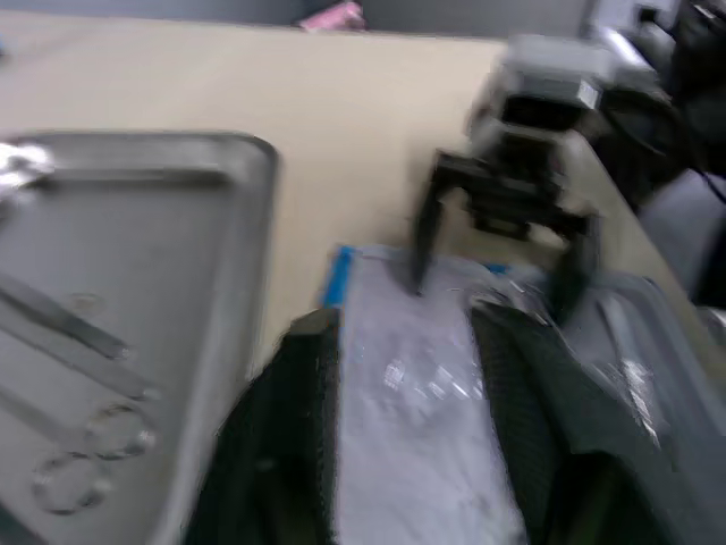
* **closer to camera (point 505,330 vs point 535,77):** point 505,330
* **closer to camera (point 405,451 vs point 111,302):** point 405,451
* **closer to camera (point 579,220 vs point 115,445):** point 115,445
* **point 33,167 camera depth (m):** 0.320
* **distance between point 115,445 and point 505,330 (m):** 0.170
